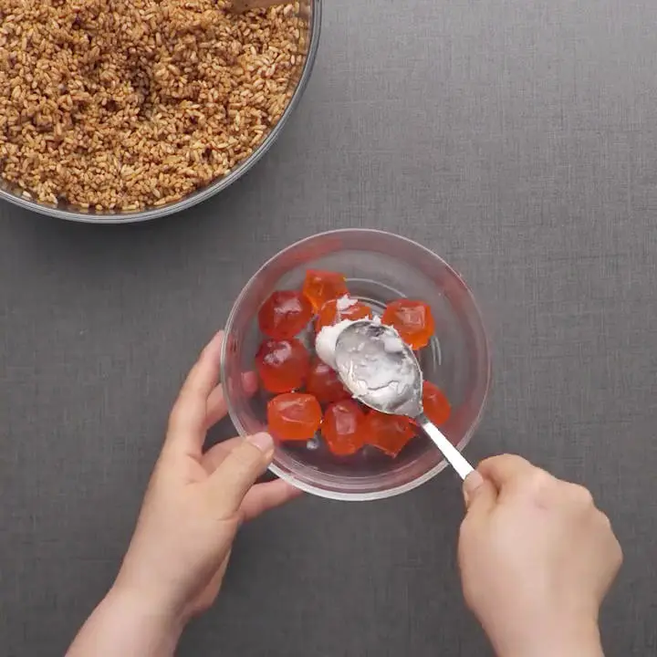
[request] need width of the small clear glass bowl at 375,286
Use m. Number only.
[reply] 0.15
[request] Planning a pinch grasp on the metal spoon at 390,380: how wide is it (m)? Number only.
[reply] 0.04
